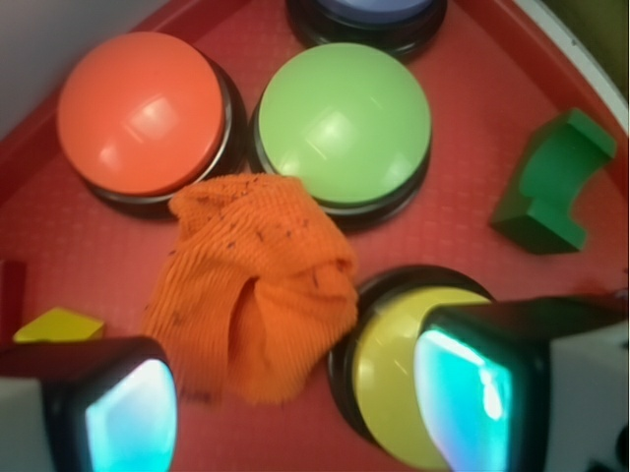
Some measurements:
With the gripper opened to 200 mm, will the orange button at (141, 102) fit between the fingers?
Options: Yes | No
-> Yes
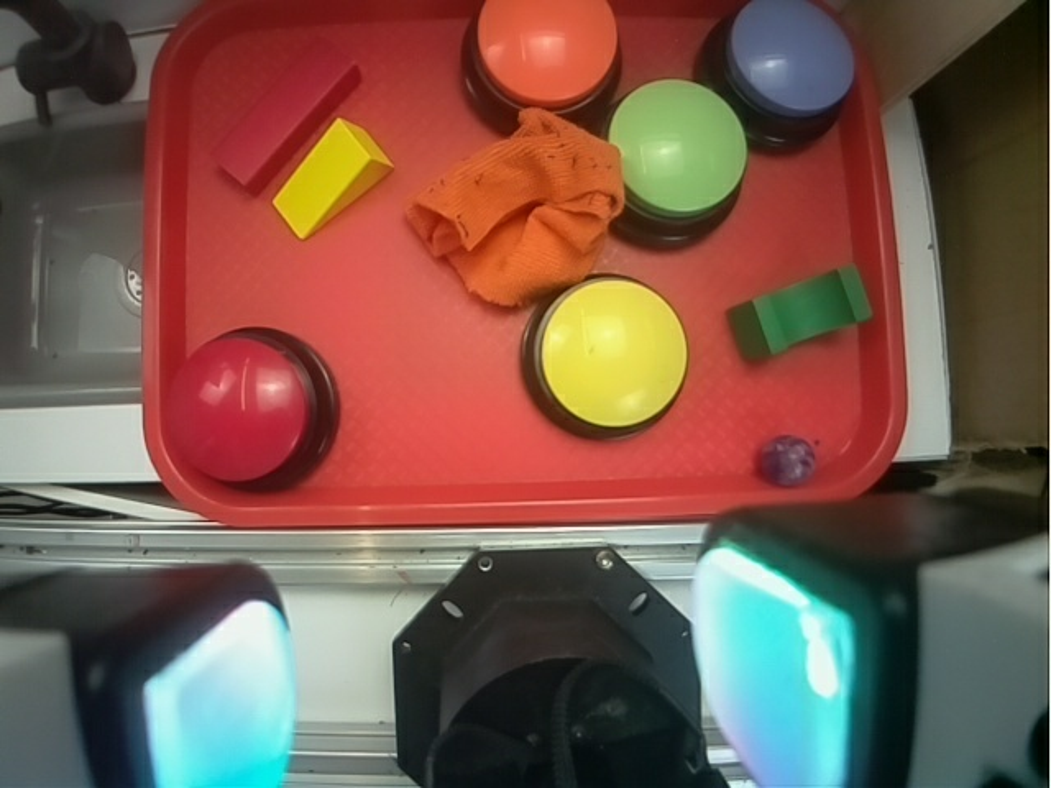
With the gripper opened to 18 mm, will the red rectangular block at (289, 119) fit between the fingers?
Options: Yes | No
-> No
